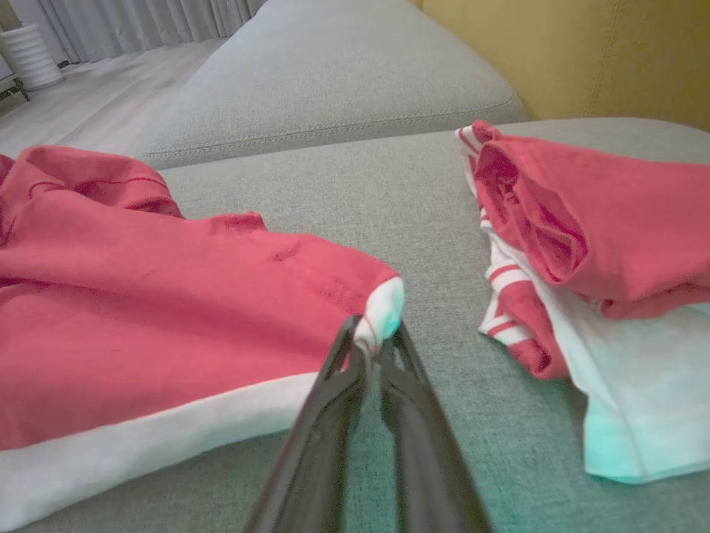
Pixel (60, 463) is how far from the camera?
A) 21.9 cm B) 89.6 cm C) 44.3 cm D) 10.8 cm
D
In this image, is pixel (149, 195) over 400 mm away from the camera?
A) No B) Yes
A
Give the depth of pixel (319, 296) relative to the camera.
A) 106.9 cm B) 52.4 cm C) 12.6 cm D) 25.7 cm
C
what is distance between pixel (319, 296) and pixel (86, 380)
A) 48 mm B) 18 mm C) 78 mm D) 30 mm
C
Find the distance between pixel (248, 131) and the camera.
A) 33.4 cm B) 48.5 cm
B
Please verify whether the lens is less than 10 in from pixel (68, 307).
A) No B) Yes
B
